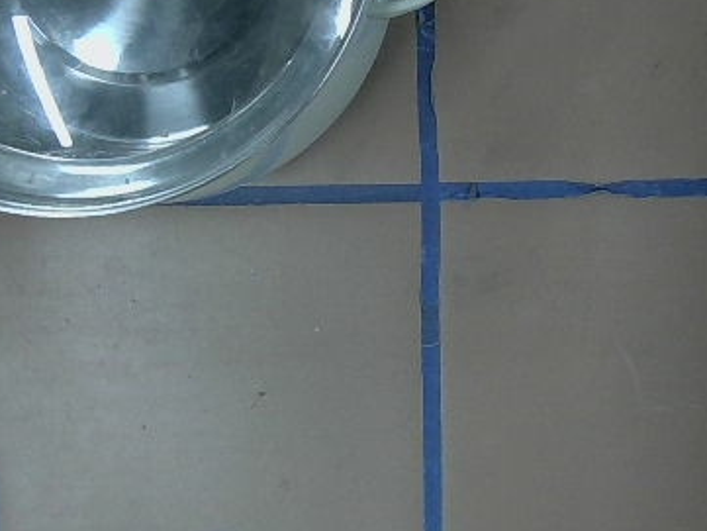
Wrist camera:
which nearer the point at x=93, y=326 vs the pot at x=302, y=124: The pot at x=302, y=124
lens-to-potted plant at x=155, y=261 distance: No potted plant in view
